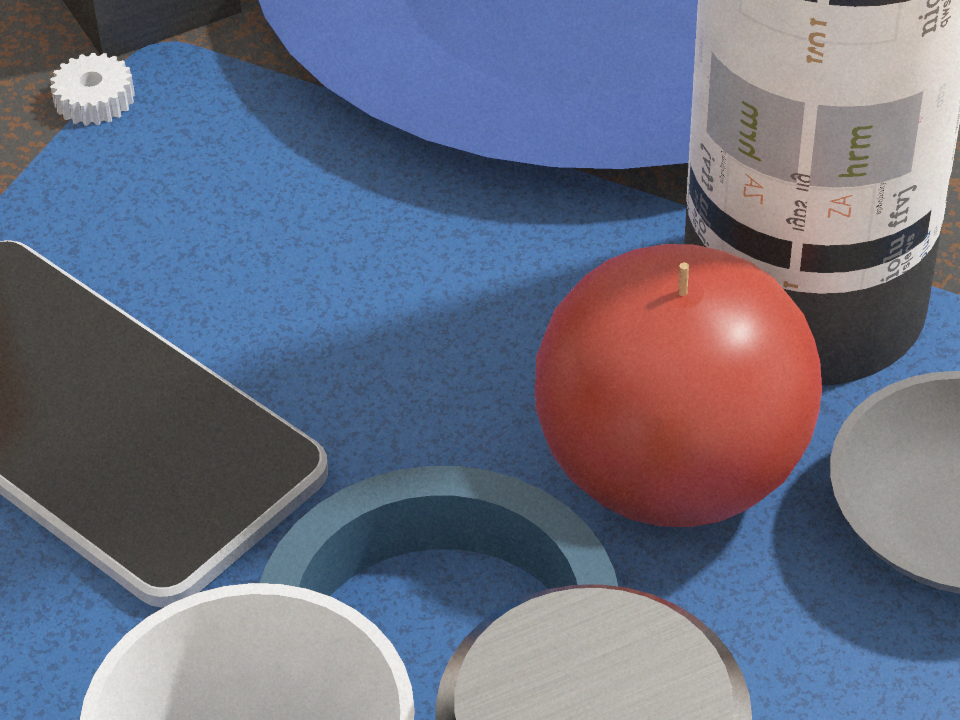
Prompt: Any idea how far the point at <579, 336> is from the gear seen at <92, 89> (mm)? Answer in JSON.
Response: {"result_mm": 237}

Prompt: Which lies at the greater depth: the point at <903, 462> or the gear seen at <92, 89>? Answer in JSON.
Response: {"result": "gear seen at <92, 89>"}

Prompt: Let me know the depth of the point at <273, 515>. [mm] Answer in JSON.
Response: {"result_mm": 681}

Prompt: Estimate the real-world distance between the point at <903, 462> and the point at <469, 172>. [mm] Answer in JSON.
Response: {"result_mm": 181}

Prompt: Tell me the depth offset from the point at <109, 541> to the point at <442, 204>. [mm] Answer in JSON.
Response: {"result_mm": 102}

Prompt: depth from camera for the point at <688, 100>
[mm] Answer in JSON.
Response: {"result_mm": 796}

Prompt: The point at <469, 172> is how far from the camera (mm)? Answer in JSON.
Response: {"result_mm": 786}

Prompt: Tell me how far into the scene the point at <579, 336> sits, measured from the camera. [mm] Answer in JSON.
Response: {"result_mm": 648}

